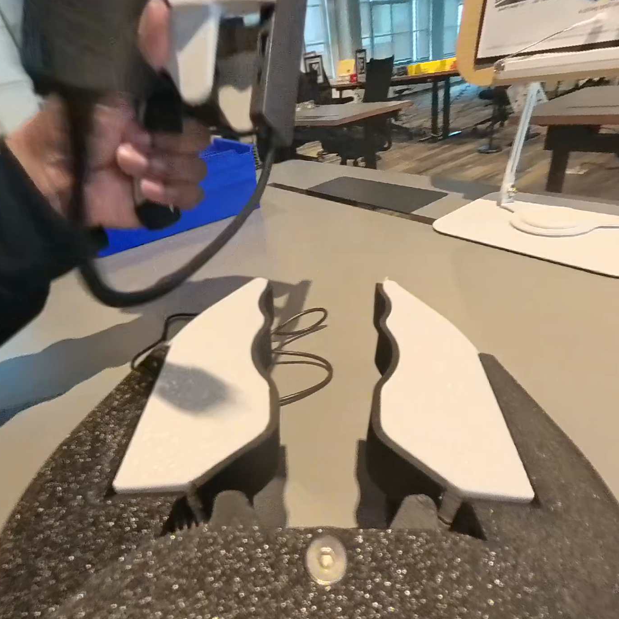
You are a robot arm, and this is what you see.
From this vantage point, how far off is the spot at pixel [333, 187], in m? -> 0.679
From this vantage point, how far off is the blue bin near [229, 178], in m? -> 0.585
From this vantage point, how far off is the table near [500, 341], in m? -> 0.263
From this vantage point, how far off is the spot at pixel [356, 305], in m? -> 0.336
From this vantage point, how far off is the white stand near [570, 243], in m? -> 0.357
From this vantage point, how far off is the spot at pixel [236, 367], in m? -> 0.086
